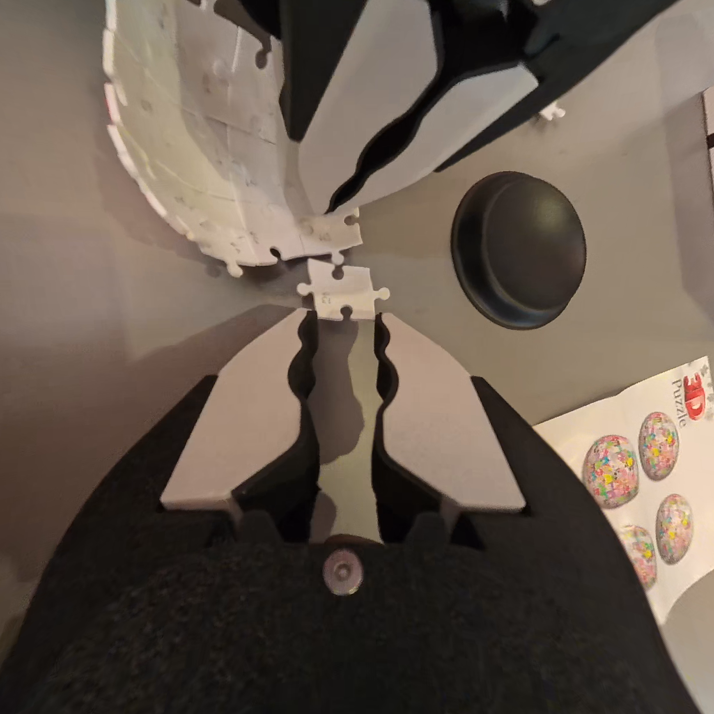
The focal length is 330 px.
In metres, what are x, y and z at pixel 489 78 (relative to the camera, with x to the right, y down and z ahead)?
(0.035, -0.075, 0.086)

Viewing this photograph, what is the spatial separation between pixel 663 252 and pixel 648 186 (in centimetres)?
4.7

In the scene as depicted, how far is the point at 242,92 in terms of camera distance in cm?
12.3

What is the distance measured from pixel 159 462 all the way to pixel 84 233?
0.358ft

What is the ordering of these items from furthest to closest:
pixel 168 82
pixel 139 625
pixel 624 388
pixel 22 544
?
pixel 624 388 → pixel 22 544 → pixel 168 82 → pixel 139 625

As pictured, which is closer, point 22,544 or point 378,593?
point 378,593

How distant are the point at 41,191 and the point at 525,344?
0.236m

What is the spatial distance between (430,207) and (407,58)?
104mm

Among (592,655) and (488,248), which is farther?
(488,248)

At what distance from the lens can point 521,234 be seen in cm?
17.7

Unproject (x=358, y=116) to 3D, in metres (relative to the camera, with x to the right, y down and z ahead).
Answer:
(0.000, -0.065, 0.086)

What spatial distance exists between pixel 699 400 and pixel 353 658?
32.2cm

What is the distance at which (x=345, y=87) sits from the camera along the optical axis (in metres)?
0.077

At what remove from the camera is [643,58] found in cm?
22.8

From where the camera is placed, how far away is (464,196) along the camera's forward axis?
180 mm

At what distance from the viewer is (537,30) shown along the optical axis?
0.246ft

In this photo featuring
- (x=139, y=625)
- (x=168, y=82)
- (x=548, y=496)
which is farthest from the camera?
(x=168, y=82)

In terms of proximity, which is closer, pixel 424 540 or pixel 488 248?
pixel 424 540

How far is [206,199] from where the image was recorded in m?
0.113

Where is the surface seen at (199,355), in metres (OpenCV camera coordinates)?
(-0.067, -0.001, 0.137)

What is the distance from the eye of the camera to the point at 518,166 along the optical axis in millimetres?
193

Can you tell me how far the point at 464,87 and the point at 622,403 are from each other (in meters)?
0.216

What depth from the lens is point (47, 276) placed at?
11.9cm
